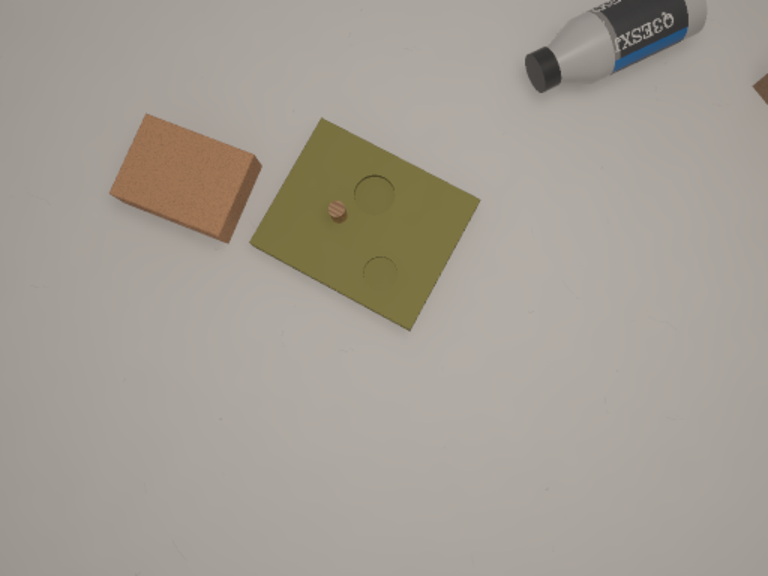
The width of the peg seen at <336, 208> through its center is 1.2 centimeters.
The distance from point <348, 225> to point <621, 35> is 23.5 centimeters.
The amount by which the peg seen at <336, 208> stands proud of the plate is 1.9 centimeters.
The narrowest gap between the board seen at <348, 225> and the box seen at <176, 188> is 1.8 centimeters.
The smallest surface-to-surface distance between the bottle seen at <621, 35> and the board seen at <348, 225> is 9.2 centimeters.
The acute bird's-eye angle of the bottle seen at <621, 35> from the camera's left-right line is 26 deg.
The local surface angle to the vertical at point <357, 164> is 90 deg.
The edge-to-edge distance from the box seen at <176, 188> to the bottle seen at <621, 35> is 21.3 centimeters.
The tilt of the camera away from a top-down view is 8 deg.
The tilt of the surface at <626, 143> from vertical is 90 deg.
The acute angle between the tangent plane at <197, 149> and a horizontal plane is 0 deg.
